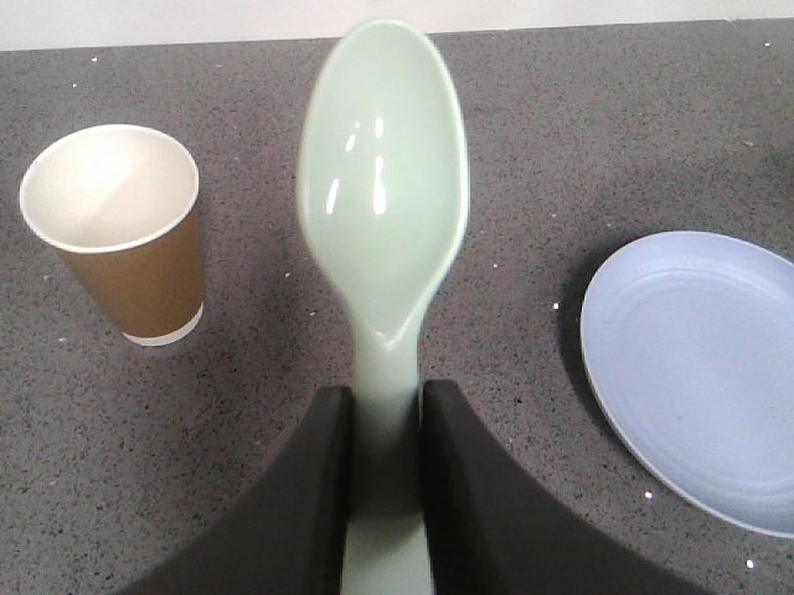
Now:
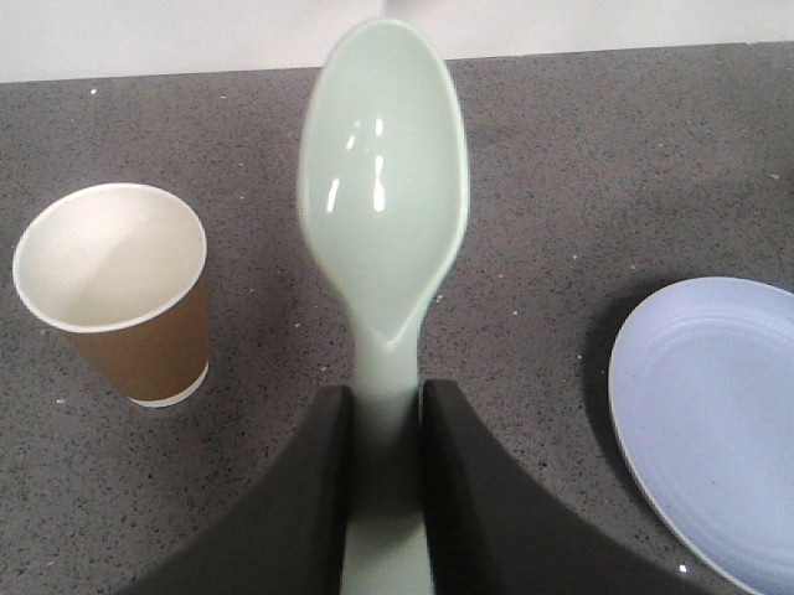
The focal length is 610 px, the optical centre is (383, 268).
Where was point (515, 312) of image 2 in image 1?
[495, 265]
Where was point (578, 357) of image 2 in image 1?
[554, 306]
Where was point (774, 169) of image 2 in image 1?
[748, 136]
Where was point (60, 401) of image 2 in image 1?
[62, 339]
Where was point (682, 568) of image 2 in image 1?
[648, 494]
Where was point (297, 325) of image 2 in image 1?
[287, 274]
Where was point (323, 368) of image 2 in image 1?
[311, 313]
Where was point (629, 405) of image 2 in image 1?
[600, 347]
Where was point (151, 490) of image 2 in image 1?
[148, 419]
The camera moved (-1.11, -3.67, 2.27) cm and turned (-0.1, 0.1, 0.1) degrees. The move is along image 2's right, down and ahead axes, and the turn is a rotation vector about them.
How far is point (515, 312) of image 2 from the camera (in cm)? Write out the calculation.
Match in image 1: (495, 265)
Lens distortion: small
With the camera's turn undone = (495, 265) rotated by (0.1, -0.1, -0.1) degrees = (494, 264)
Shift in y = 264 − 312 = -48 px
Pixels from centre = 264 − 268 = -4 px
Depth = (focal length × move down − pixels from centre × move ahead) ÷ shift = (610 × (-3.67) − (-4) × 2.27) ÷ (-48) = (-2238.7 − (-9.08)) ÷ (-48) = -2229.62 ÷ (-48) = 46.5 cm
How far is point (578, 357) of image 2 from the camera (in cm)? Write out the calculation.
Match in image 1: (554, 306)
Lens distortion: small
With the camera's turn undone = (554, 306) rotated by (0.1, -0.1, -0.1) degrees = (553, 305)
Shift in y = 305 − 357 = -52 px
Pixels from centre = 305 − 268 = 37 px
Depth = (focal length × move down − pixels from centre × move ahead) ÷ shift = (610 × (-3.67) − 37 × 2.27) ÷ (-52) = (-2238.7 − 83.99) ÷ (-52) = -2322.69 ÷ (-52) = 44.7 cm
